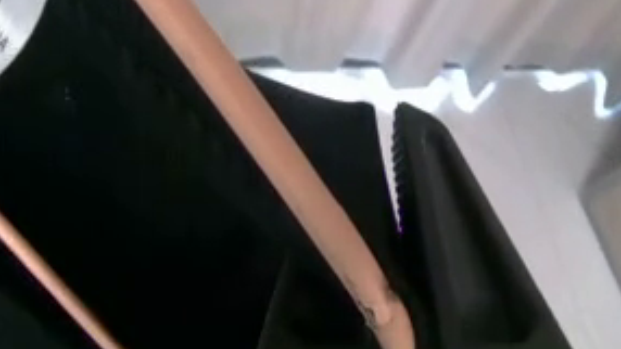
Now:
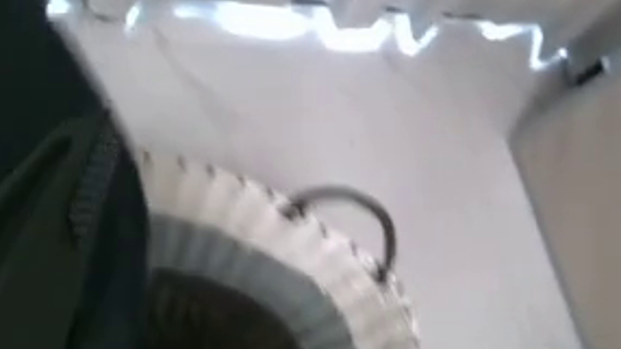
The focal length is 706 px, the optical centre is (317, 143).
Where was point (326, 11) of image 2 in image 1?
[379, 73]
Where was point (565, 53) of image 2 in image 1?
out of view
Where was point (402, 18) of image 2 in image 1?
[459, 74]
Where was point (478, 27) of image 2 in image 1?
[537, 77]
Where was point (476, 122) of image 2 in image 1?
[544, 180]
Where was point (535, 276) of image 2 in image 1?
out of view
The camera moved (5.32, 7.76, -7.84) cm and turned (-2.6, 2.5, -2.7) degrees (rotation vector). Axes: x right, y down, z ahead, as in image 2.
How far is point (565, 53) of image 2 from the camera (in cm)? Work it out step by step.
Same point in image 1: out of view, so can't triangulate
Estimated depth ≈ 173.4 cm
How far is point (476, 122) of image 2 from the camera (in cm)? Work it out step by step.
Same point in image 1: (544, 180)
Lens distortion: small
Without the rotation = (544, 180) rotated by (2.6, -2.5, 2.7) degrees = (509, 157)
Disparity in y = 157 - 122 = 35 px
Pixels from centre = 157 - 143 = 14 px
Depth = (focal length * move down - pixels from centre * move ahead) / disparity = (706 * 7.76 - 14 * (-7.84)) / 35 = (5478.56 - (-109.76)) / 35 = 5588.32 / 35 = 159.7 cm
